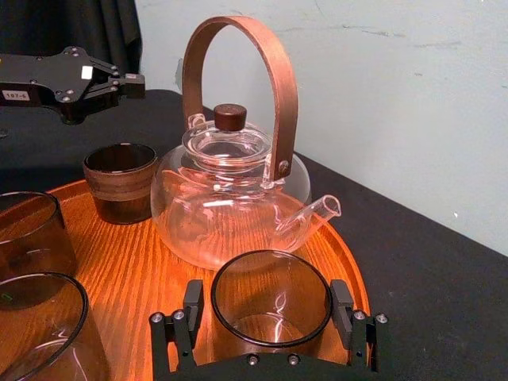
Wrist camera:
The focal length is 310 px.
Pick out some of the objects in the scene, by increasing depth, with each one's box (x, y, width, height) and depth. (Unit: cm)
- clear glass teapot: [151, 17, 190, 252], 23.5 cm
- orange wooden tray: [51, 180, 318, 201], 25.6 cm
- black curtain: [0, 0, 141, 73], 84.0 cm

